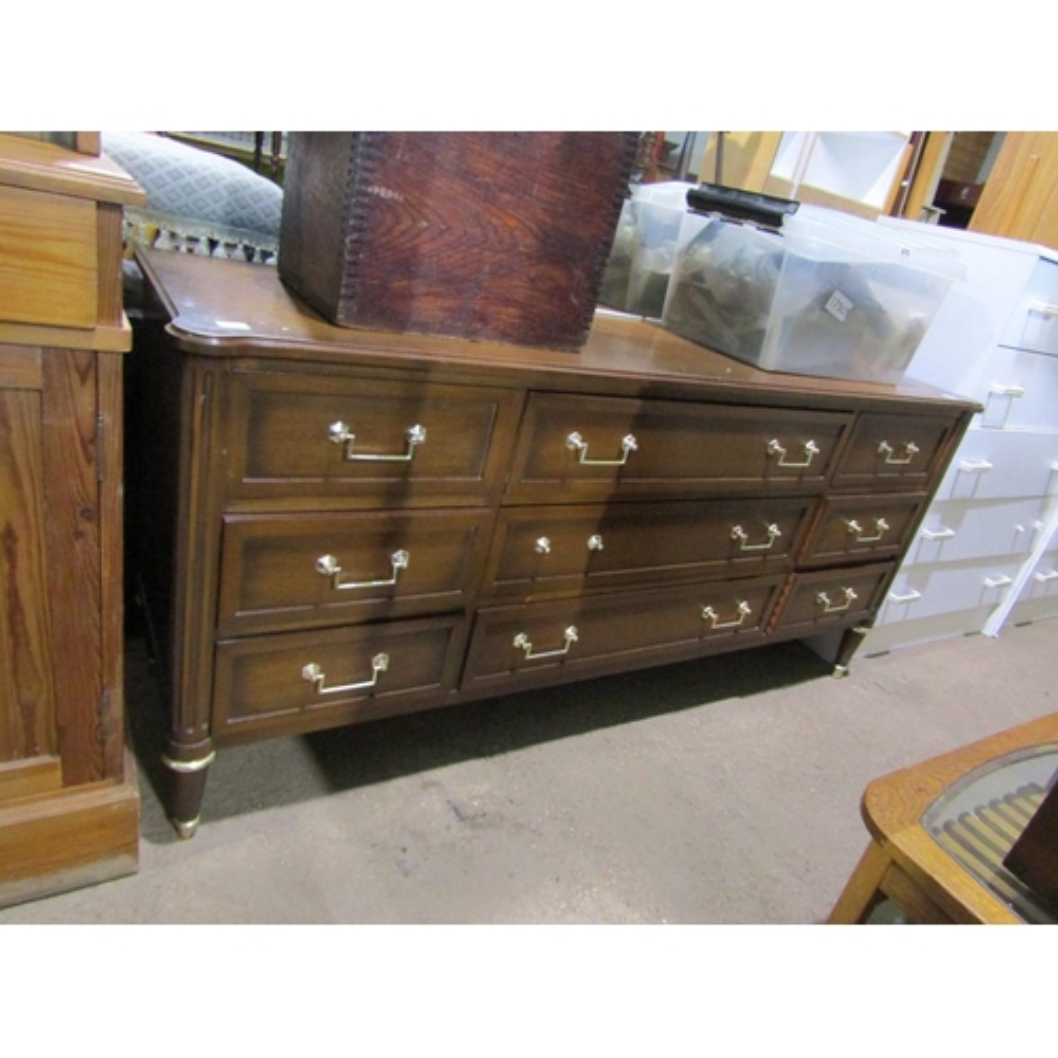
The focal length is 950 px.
The direct distance between the clear plastic tub @ <811, 295> and the patterned cushion @ <197, 183> works out to 1.19 m.
In camera coordinates, the patterned cushion has a depth of 1.73 m.
For the clear plastic tub @ <811, 295> versus the dark wood sideboard, the deeper object is the clear plastic tub.
